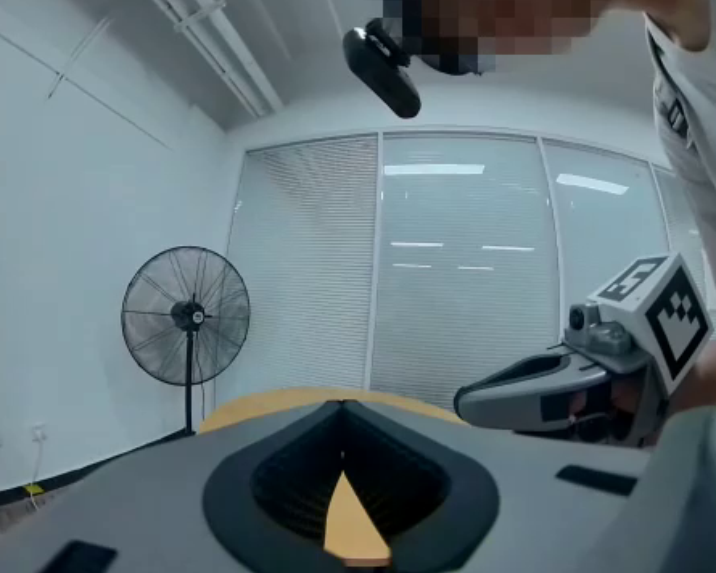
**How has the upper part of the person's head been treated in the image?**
Obscured by pixelation

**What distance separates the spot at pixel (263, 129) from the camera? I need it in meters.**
Roughly 1.80 metres.

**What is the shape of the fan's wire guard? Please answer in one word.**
Round

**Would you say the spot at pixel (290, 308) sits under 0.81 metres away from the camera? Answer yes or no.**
No.

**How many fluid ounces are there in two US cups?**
There are 16 US fluid ounces in two US cups.

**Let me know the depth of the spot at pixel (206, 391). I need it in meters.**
Roughly 1.59 metres.

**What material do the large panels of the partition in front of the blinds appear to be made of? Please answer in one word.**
Glass

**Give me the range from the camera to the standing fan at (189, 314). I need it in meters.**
Roughly 1.23 metres.

